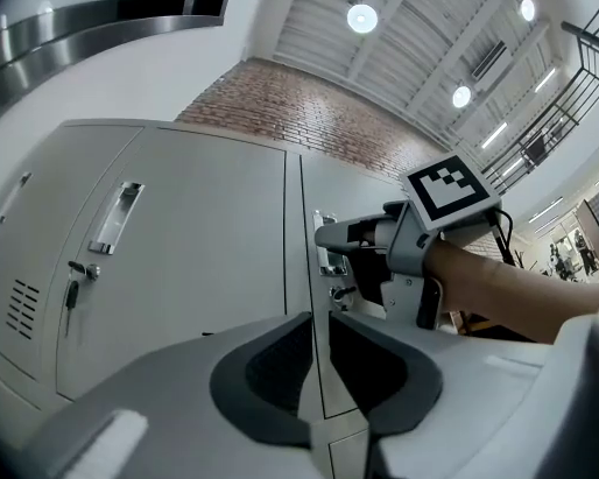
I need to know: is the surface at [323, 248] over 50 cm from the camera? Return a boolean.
false
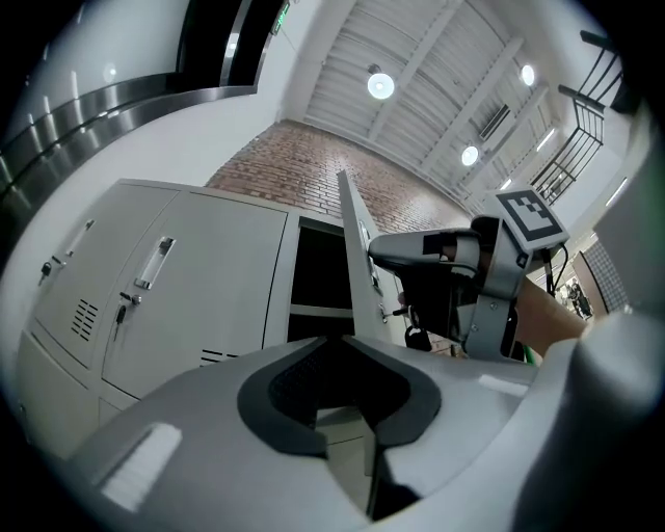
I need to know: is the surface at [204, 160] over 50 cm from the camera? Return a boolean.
true
